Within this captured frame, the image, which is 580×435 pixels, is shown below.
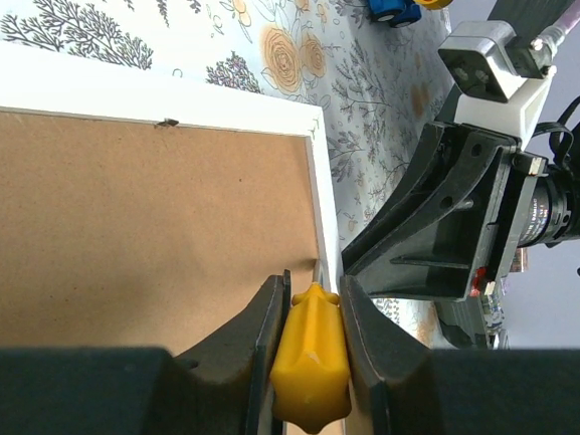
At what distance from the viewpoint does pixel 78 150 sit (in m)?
0.14

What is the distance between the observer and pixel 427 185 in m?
0.26

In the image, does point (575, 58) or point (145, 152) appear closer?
point (145, 152)

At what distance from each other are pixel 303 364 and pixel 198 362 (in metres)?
0.03

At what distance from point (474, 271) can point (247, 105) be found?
16.3cm

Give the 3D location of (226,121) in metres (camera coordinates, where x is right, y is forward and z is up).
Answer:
(-0.027, 0.189, 0.041)

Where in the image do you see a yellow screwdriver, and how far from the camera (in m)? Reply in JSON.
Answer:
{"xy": [308, 366], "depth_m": 0.089}

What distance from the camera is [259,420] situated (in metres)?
0.08

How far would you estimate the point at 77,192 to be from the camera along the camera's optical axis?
0.14m

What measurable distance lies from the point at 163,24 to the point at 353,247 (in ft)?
0.50

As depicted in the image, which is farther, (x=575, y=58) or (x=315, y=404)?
(x=575, y=58)

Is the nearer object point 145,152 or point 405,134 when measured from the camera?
point 145,152

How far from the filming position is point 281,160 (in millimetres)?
221

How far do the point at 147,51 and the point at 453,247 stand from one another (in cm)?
19.4

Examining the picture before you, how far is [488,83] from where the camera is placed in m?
0.23

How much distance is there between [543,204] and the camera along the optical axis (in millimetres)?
258

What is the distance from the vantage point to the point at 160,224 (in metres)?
0.16

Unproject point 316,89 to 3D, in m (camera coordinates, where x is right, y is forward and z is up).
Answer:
(0.019, 0.299, 0.088)
